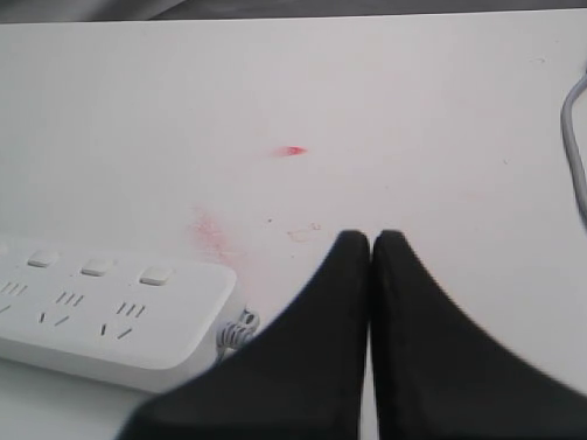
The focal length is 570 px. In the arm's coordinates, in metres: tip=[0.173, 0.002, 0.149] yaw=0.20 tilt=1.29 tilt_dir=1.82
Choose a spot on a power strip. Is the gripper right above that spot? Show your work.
Power strip: at (121, 319)
Spot straight below the gripper: below the image
Gap right in the image ≈ -0.150 m
Gap up in the image ≈ 0.116 m
Image right, in the arm's axes = (cos(yaw), sin(yaw)) = (cos(0.20), sin(0.20)) = (0.980, 0.199)
Image up, in the arm's axes = (-sin(yaw), cos(yaw)) = (-0.199, 0.980)
Move = gap right × image right + gap up × image up = -0.150 × (0.980, 0.199) + 0.116 × (-0.199, 0.980) = (-0.170, 0.084) m
Goal = tip + move = (0.173, 0.002) + (-0.170, 0.084) = (0.003, 0.086) m
Distance to move = √((-0.170)² + 0.084²) = 0.190 m
Lined up (within 0.02 m)? 0.190 ≥ 0.02, so no
